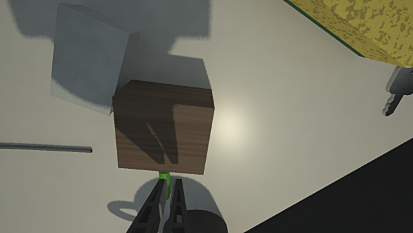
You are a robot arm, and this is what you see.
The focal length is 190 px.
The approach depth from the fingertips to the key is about 47 mm.
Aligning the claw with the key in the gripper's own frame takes 166 mm right and 47 mm up.
